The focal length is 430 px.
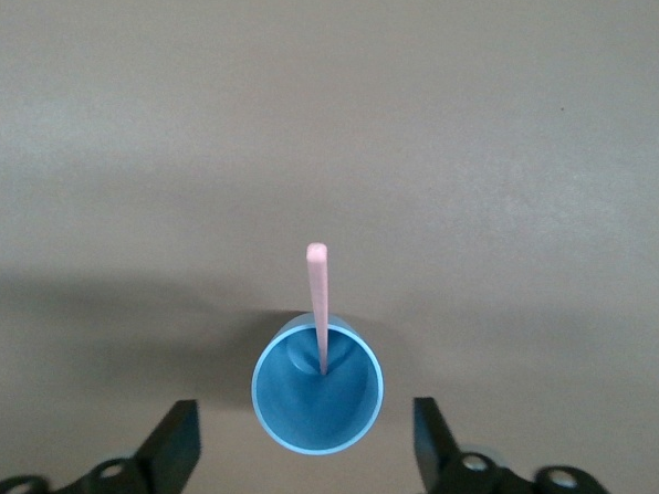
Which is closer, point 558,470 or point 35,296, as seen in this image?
point 558,470

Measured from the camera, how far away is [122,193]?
0.346 m

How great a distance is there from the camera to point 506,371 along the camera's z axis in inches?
14.06

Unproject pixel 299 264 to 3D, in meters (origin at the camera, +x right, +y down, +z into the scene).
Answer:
(-0.025, 0.015, 0.350)

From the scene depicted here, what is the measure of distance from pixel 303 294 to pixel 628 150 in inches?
11.72

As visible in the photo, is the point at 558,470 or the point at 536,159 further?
the point at 536,159

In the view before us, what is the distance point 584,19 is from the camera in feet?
1.145

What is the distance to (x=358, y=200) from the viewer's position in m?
0.350

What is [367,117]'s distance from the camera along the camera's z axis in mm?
348

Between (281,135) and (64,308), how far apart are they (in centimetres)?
22.6

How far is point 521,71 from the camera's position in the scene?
349mm

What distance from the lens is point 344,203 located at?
0.350m

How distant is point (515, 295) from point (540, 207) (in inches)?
3.02

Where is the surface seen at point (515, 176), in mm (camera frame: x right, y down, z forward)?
(154, -59, 352)

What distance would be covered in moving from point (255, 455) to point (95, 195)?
0.252 metres

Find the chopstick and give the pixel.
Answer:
(318, 306)

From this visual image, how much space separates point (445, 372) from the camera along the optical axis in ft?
1.169
